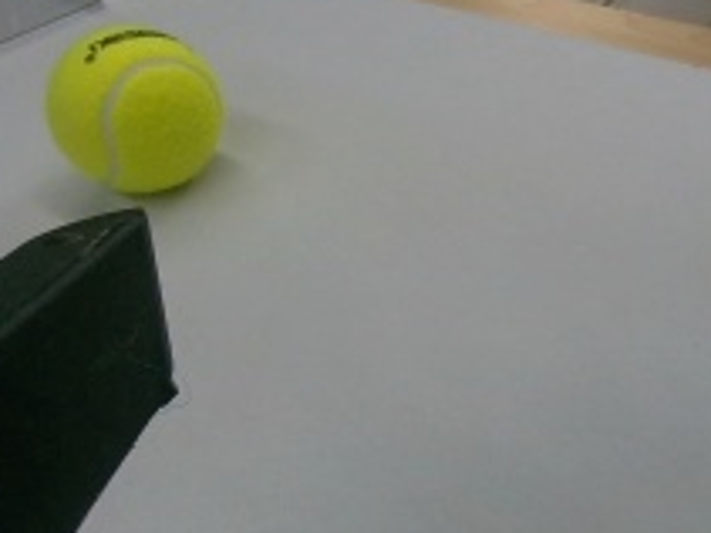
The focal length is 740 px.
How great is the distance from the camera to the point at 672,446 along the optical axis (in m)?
0.203

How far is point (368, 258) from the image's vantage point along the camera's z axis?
0.285 meters

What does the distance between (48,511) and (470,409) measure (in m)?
0.166

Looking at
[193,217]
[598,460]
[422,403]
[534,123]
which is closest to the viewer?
[598,460]

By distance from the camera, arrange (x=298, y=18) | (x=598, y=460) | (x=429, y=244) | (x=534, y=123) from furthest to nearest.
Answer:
(x=298, y=18), (x=534, y=123), (x=429, y=244), (x=598, y=460)

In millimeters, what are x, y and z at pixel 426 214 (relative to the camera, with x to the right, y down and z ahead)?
(30, -22, 301)

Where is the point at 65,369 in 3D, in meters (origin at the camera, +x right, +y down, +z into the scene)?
(-0.027, 0.010, 0.074)

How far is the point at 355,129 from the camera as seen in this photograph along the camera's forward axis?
1.173 feet

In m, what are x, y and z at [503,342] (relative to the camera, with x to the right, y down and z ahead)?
(0.050, 0.025, 0.243)

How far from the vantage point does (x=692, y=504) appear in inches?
7.44

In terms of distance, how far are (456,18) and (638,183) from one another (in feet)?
0.638

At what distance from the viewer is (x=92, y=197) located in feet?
1.096

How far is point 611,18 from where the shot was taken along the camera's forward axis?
476 mm

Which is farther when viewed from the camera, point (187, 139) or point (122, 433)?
point (187, 139)

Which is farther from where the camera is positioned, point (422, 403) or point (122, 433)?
point (422, 403)

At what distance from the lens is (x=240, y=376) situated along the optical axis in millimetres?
248

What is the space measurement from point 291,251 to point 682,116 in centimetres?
19.9

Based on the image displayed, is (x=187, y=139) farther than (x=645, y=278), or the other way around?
(x=187, y=139)

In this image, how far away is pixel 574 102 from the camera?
1.165 ft

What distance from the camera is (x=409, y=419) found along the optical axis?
225mm

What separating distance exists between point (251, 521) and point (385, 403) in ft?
0.169

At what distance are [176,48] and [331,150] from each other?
0.080 meters

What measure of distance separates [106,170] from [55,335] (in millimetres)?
242
